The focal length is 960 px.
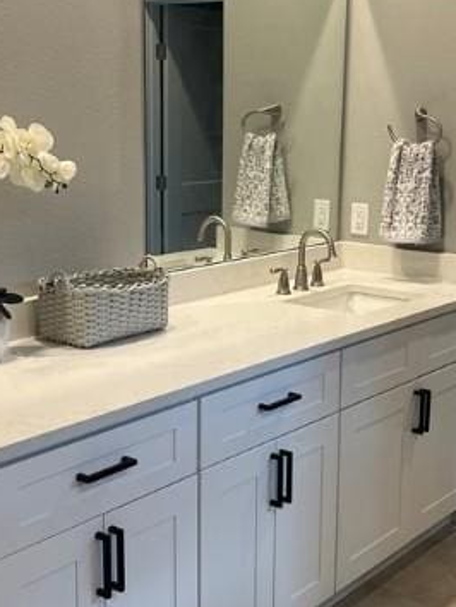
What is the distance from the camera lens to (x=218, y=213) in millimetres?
3013

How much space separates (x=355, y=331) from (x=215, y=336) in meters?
0.39

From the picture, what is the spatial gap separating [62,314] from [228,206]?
888 millimetres

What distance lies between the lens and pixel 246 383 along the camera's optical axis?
222 centimetres

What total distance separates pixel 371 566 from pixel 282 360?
0.89m

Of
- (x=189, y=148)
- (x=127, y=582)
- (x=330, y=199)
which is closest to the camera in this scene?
(x=127, y=582)

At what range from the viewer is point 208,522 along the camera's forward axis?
2.18m

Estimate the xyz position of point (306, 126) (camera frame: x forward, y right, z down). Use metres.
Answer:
(3.33, 0.27, -0.62)

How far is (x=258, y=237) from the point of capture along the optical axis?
3183 mm

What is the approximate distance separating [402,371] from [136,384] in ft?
3.46

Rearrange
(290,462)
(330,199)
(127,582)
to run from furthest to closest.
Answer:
(330,199) > (290,462) > (127,582)

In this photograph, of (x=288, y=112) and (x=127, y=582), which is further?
(x=288, y=112)

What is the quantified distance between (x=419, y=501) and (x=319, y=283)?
2.57 feet

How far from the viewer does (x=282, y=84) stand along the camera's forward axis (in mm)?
3222

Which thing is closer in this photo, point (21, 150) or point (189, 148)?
point (21, 150)

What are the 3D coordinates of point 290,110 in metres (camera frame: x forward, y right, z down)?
(3.26, 0.21, -0.66)

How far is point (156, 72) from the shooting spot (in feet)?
8.87

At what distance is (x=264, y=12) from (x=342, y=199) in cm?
76

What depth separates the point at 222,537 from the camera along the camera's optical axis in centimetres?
223

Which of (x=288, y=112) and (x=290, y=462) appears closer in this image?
(x=290, y=462)

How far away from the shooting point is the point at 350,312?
300 cm

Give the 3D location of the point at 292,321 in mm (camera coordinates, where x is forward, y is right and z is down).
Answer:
(2672, 181, 51)

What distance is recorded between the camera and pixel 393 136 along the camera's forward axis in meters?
3.36
